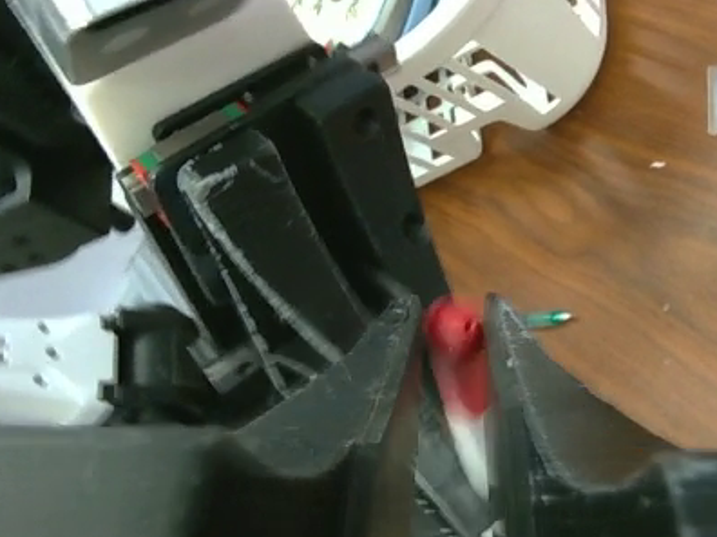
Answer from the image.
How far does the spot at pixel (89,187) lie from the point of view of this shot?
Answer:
about 0.274 m
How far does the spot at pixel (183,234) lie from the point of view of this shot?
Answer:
about 0.179 m
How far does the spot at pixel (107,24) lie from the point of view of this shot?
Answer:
about 0.129 m
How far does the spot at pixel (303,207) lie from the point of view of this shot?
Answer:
about 0.177 m
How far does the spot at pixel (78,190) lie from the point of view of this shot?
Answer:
about 0.270 m
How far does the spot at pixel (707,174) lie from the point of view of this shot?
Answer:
about 0.387 m
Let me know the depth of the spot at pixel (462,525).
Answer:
about 0.452 m
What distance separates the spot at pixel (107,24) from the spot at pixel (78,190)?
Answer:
about 0.152 m
